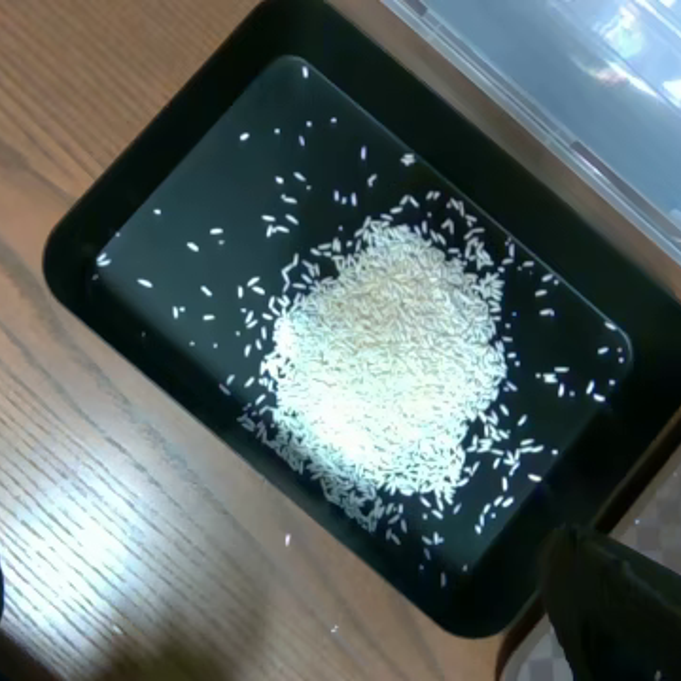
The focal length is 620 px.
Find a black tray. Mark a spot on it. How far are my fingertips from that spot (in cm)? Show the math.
Where the fingertips would meet: pixel (261, 559), depth: about 9.5 cm
Black tray: pixel (290, 78), depth: about 32.3 cm
Ahead = object depth - fingertip depth = 32.3 - 9.5 = 22.8 cm
Right of the fingertips: about 1.3 cm
Down from the fingertips: about -17.3 cm
Distance = sqrt(ahead^2 + right^2 + down^2) = sqrt(22.8^2 + 1.3^2 + (-17.3)^2) = 28.6 cm
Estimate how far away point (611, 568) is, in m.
0.08
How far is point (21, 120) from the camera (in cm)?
31.6
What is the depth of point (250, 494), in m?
0.31
